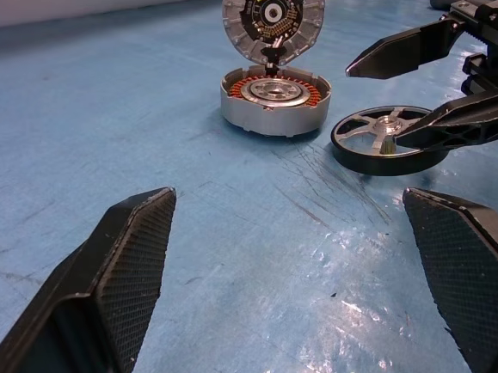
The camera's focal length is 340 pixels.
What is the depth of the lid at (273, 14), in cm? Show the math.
True span ≈ 8.9 cm
Edges: (223, 14), (322, 14)
Apparent span = 322 − 223 = 99 px
Distance from the camera = focal length × true span ÷ apparent span = 340 × 8.9 ÷ 99 = 30.6 cm
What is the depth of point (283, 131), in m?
0.28
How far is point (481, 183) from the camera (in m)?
0.24
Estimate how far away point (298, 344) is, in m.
0.15
